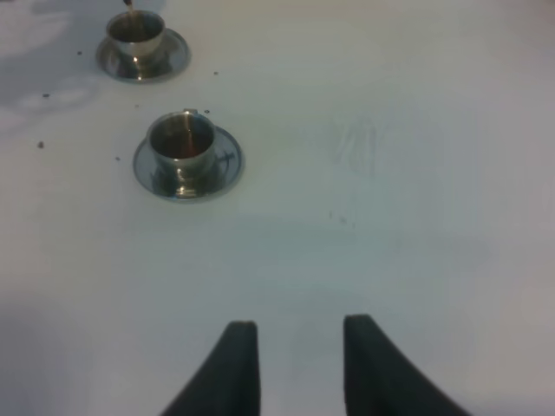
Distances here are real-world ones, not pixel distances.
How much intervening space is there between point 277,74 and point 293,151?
11.6 cm

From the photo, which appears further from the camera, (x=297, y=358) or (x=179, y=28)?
(x=179, y=28)

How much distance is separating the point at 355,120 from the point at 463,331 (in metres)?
0.24

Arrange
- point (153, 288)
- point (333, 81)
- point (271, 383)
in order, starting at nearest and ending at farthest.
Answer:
point (271, 383)
point (153, 288)
point (333, 81)

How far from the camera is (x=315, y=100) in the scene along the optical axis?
21.70 inches

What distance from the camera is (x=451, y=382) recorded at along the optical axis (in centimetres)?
37.0

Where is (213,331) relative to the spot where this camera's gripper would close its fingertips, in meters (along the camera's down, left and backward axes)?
(0.060, 0.051, -0.268)

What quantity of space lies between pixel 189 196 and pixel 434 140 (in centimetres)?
24.5

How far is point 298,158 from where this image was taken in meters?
0.50

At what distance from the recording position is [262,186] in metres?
0.48

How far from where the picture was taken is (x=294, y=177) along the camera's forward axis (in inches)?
19.11

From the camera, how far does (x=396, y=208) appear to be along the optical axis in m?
0.47

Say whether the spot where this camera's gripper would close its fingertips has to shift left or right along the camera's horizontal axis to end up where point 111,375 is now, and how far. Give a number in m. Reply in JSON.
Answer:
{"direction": "left", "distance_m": 0.118}

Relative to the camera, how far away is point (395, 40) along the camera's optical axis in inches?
24.48

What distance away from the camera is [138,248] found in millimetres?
431

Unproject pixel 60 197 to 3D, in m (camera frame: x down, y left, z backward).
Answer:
(-0.010, 0.189, -0.460)

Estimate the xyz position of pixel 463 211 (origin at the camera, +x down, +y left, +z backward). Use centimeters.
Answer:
(0.3, -16.2, -46.6)

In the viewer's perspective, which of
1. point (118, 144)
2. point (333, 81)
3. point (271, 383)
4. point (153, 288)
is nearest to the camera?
point (271, 383)

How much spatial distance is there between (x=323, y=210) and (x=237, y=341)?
36.1 cm

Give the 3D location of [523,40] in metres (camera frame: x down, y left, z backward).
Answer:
(-0.200, -0.289, -0.633)

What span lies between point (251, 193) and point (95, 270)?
145 mm

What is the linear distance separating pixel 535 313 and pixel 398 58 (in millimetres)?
322

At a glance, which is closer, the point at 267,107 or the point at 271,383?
the point at 271,383

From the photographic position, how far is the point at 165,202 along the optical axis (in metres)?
0.46

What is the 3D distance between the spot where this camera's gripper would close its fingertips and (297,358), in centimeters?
26.9

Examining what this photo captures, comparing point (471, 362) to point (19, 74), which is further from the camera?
point (19, 74)

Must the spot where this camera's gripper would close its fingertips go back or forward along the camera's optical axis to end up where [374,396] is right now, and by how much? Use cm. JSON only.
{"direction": "back", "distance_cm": 3.2}
